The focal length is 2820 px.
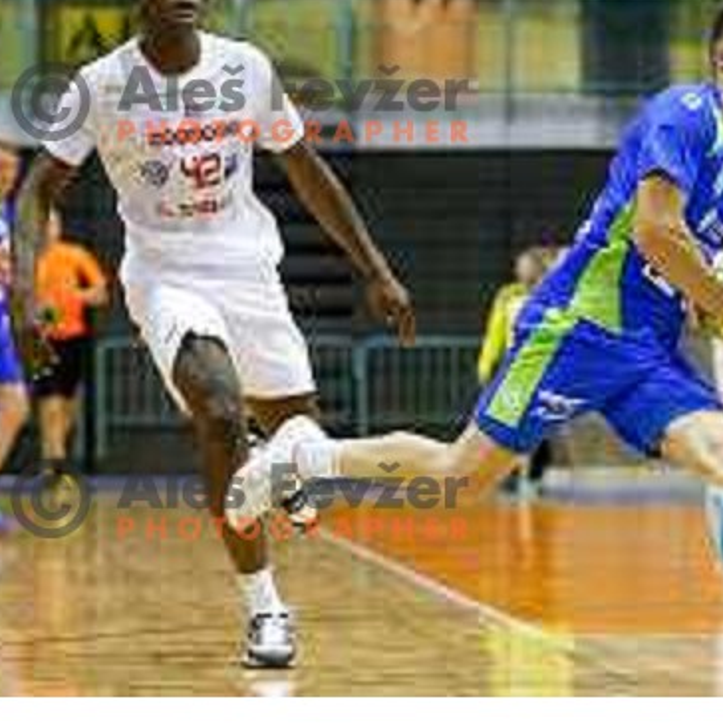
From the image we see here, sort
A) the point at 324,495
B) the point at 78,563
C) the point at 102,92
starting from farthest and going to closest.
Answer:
the point at 324,495, the point at 78,563, the point at 102,92

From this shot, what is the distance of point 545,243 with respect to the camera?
26.0 meters

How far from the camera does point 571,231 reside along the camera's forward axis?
25906 mm

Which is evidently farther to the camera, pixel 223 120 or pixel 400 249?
pixel 400 249

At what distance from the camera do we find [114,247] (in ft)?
84.3

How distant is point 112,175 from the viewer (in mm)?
9281

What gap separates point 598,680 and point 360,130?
1690cm

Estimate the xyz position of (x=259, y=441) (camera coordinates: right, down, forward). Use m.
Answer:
(-0.36, 0.29, 10.05)

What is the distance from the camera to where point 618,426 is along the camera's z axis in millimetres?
8012

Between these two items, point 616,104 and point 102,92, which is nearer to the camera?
point 102,92

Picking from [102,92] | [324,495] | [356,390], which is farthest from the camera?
[356,390]

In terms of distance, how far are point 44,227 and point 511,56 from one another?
16320 millimetres

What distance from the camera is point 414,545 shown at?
638 inches

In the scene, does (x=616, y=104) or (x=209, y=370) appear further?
(x=616, y=104)

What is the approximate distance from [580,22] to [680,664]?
16.3m

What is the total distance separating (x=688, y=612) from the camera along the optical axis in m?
11.6

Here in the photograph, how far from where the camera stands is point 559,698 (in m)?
8.18

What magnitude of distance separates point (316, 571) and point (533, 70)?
39.5ft

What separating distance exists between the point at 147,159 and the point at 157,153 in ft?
0.14

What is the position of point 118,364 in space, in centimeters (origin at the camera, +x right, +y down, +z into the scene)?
(-216, 3, 2506)

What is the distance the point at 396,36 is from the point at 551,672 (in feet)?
54.0

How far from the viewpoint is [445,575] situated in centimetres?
1378

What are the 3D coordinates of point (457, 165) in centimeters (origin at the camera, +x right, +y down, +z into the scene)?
(89, -180, 2591)
